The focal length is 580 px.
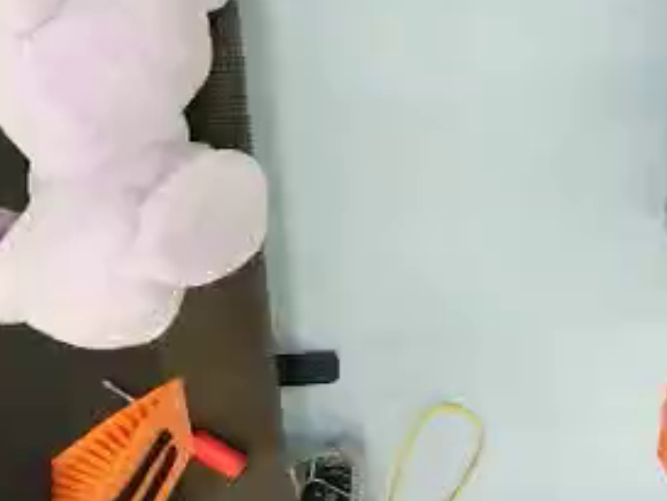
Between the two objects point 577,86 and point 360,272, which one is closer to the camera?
point 577,86

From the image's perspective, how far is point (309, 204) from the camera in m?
1.188

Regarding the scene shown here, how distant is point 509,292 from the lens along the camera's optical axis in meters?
1.213

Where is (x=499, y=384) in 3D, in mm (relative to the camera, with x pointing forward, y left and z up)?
(1290, -381, -310)

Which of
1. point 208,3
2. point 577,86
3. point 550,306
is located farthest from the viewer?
point 550,306

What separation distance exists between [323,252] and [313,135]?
0.238m

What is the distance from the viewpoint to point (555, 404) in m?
1.294

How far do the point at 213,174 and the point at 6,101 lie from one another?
5.06 inches

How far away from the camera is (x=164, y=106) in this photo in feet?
1.404

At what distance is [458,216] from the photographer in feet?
3.833

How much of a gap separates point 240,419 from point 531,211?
0.770m

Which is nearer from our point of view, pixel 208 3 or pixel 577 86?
pixel 208 3

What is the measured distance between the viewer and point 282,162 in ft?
3.828

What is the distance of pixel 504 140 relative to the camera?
3.646 feet

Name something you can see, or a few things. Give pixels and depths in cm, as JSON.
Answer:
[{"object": "lilac plush toy", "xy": [108, 130], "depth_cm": 40.5}]

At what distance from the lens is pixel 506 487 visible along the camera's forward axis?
1.389 m

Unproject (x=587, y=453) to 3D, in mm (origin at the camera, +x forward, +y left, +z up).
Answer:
(1333, -620, -499)

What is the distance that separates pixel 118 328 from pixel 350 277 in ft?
2.781
